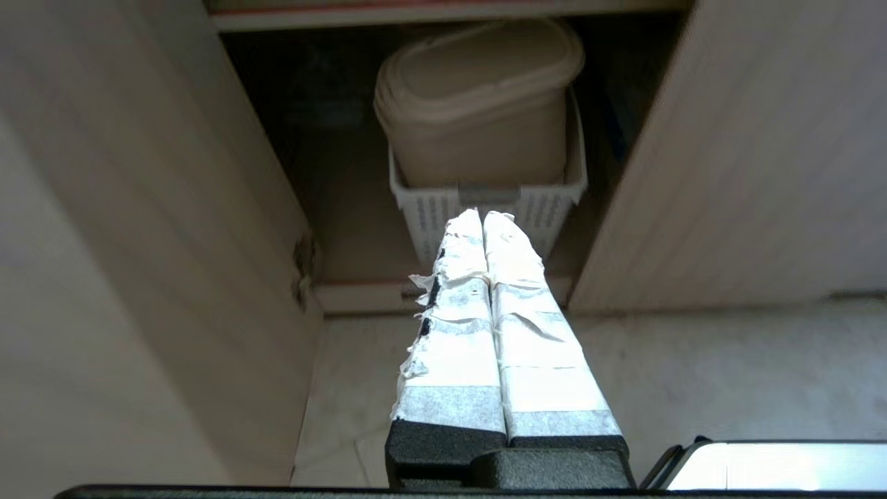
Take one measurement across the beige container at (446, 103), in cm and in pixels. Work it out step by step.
True size ≈ 22.8 cm
Edges: (375, 104), (565, 102)
Size in the image = sqrt((565 - 375)^2 + (104 - 102)^2) = 190 px
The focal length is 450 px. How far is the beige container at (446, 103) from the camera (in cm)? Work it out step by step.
Distance from the camera = focal length * true size / size in the image = 450 * 22.8 / 190 = 54.0 cm
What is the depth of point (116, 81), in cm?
30.5
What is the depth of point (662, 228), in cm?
53.2
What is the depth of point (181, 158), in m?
0.375
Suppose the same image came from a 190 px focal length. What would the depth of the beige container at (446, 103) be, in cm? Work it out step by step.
Distance from the camera = focal length * true size / size in the image = 190 * 22.8 / 190 = 22.8 cm
